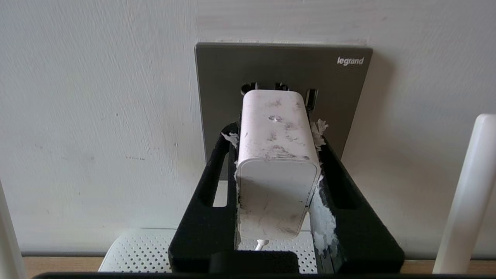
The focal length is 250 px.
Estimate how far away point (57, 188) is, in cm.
18.0
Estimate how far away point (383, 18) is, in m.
0.120
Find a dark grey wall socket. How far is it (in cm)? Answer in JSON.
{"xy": [326, 68], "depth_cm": 12.6}
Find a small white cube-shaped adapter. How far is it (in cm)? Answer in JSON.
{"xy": [278, 173], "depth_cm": 8.8}
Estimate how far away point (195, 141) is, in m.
0.158
